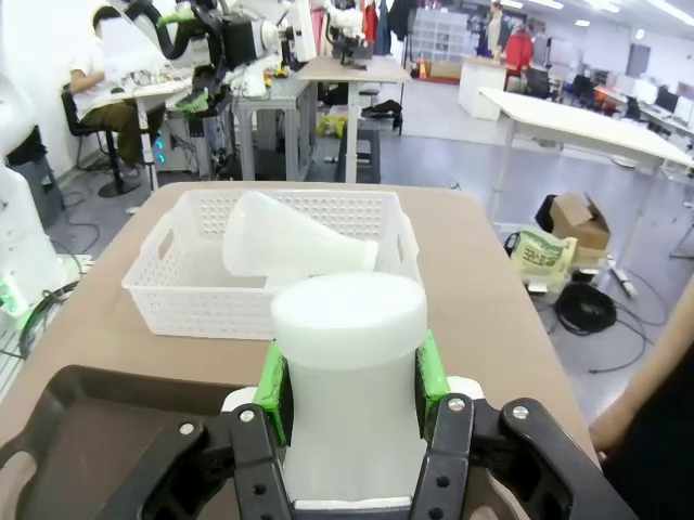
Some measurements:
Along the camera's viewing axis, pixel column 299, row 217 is 43 centimeters out.
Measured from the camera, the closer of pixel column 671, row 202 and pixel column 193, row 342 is pixel column 193, row 342.
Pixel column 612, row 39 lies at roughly 422 centimeters from the camera.
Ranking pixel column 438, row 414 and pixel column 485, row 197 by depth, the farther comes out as pixel column 485, row 197.
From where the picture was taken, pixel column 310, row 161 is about 281 centimeters away.
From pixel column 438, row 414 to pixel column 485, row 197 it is 285 centimeters.
